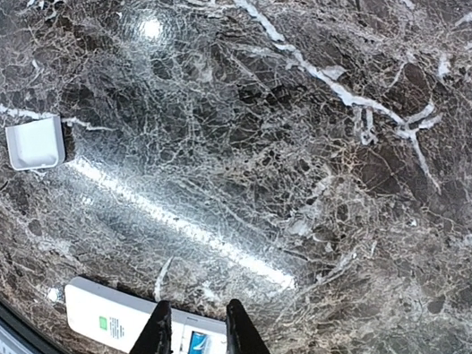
How far should the end effector advance along its axis to be level with the blue battery? A rough figure will do. Tell me briefly. Answer: Estimated 59 mm.
which direction should the robot hand go, and how much, to face the blue battery straight on
A rough figure will do. Tell me briefly. Answer: Shift it 1 mm right and 118 mm down.
